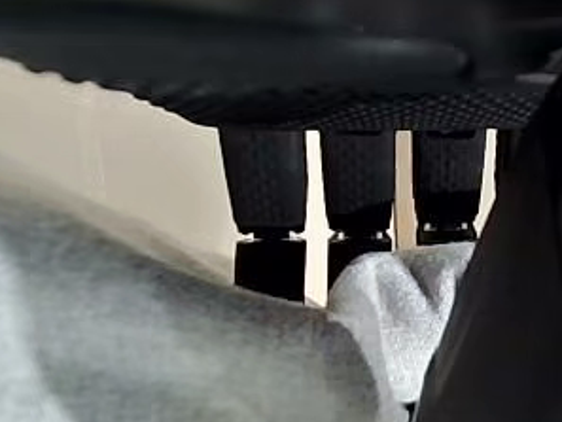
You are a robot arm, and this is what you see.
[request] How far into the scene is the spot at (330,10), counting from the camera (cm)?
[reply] 6.8 cm.
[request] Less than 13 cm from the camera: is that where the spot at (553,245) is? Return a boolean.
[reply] True
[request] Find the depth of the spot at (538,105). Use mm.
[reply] 76 mm.
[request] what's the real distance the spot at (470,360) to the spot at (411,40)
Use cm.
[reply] 5.1 cm.
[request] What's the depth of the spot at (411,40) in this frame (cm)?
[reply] 7.0 cm.
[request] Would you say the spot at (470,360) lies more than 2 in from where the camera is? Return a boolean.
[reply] True
